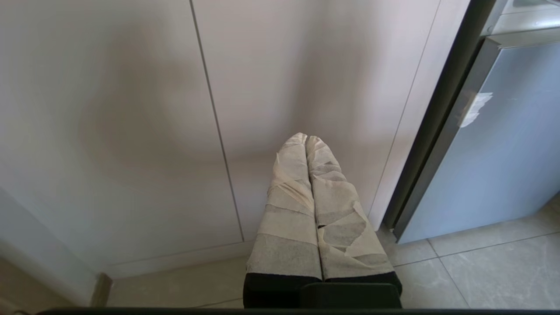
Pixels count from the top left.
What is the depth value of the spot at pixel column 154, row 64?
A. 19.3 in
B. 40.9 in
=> A. 19.3 in
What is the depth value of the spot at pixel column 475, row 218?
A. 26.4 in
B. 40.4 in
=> B. 40.4 in
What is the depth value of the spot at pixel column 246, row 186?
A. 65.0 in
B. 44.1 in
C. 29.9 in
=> C. 29.9 in
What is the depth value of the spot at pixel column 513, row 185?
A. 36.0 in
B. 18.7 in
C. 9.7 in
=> A. 36.0 in
